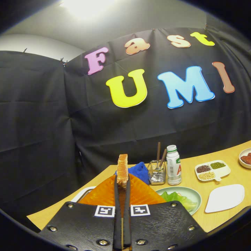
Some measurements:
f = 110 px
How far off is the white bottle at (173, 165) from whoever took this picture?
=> 398mm.
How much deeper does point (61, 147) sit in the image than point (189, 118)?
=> 191mm.
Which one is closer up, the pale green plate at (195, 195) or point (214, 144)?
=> The pale green plate at (195, 195).
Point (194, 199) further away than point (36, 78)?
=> No.
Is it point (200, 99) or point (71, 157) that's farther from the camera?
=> Point (71, 157).
